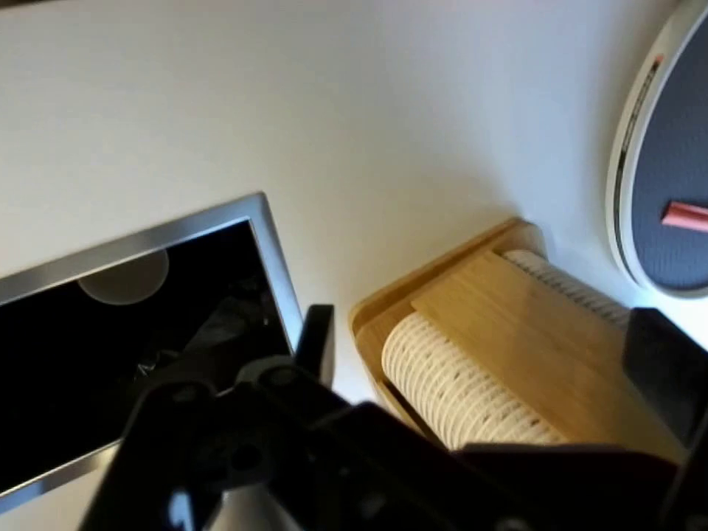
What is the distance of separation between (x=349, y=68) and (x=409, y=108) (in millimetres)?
64

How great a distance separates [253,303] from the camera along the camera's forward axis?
18.27 inches

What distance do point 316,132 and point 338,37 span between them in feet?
0.23

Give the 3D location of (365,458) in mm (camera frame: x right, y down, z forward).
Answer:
(2, 30, 84)

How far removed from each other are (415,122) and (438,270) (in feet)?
0.48

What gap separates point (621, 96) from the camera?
538mm

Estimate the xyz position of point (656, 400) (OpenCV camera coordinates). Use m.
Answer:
(0.079, 0.035, 0.138)

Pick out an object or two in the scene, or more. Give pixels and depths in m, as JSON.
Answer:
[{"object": "round tray", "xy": [625, 184], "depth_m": 0.559}]

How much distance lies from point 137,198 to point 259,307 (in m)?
0.14

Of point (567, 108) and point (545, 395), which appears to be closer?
point (545, 395)

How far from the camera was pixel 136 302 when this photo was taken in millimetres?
419

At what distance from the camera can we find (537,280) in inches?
18.34

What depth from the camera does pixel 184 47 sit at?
358 mm

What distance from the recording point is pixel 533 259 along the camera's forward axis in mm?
510

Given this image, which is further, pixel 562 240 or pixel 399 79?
pixel 562 240

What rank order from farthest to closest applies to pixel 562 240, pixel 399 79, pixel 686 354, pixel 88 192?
pixel 562 240, pixel 399 79, pixel 88 192, pixel 686 354

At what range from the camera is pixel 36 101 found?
1.108 ft

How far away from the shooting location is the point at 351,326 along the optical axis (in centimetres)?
50.9
